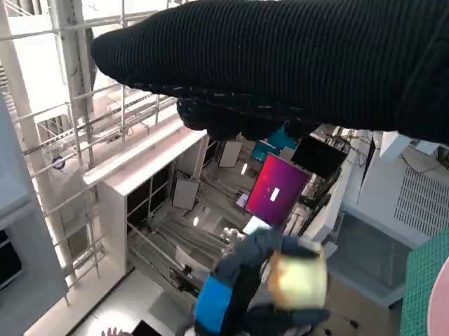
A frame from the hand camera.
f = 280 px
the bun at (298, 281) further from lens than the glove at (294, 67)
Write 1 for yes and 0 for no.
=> 1
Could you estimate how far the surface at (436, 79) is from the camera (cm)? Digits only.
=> 6.3
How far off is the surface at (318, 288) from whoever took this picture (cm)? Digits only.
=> 25.4
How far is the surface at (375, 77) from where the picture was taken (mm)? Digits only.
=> 71
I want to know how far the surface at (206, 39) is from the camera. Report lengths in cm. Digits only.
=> 8.2
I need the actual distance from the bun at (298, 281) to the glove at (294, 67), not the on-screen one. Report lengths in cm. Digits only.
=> 22.6
